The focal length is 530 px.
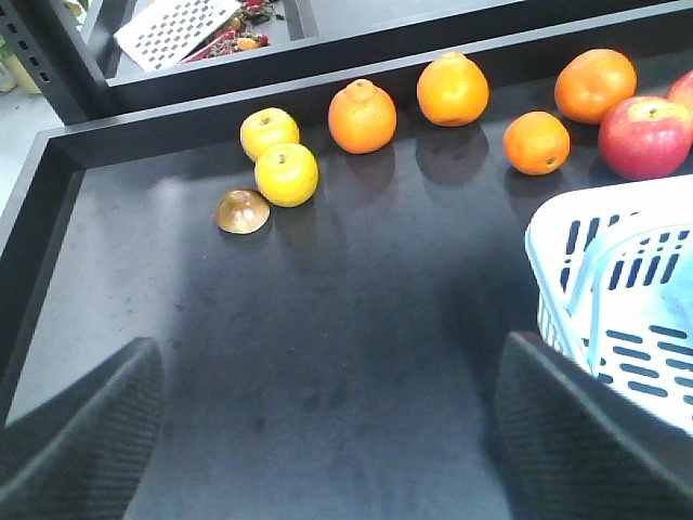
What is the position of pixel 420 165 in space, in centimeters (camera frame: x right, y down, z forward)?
(11.4, -9.7, 71.1)

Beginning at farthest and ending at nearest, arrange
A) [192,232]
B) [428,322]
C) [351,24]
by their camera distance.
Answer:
[351,24]
[192,232]
[428,322]

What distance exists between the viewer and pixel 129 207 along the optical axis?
75.2 centimetres

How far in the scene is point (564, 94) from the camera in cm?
67.7

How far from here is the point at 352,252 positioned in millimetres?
635

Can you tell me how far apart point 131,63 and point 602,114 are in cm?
79.8

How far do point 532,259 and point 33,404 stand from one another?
1.724 ft

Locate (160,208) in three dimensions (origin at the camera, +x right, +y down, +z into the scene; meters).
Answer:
(-0.240, -0.041, 0.740)

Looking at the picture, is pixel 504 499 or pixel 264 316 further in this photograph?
pixel 264 316

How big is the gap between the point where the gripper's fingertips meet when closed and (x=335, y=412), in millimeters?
416

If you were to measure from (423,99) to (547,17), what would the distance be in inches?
10.82

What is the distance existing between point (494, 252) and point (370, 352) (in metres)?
0.182

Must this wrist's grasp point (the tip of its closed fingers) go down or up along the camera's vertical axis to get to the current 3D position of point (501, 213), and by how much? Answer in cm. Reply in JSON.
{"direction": "up", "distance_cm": 5.9}

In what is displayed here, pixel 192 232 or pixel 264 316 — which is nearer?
pixel 264 316

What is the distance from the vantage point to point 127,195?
30.27 inches

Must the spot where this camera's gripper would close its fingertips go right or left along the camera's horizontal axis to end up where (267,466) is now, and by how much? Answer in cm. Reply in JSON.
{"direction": "left", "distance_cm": 6.1}

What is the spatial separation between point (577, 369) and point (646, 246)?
450 millimetres

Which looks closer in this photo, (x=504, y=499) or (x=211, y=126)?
(x=504, y=499)

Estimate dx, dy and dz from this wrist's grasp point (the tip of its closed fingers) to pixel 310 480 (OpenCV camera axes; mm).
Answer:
(-22, 185, 359)

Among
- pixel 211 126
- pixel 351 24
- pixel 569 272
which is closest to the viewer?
pixel 569 272

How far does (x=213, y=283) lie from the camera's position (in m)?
0.639

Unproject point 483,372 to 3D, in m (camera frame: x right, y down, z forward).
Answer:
(0.143, 0.129, 0.517)

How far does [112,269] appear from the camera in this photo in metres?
0.681

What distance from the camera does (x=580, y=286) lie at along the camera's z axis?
388 millimetres

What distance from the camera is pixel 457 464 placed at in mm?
469

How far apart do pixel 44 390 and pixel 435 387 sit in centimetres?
41.6

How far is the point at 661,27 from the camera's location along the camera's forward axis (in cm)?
73.7
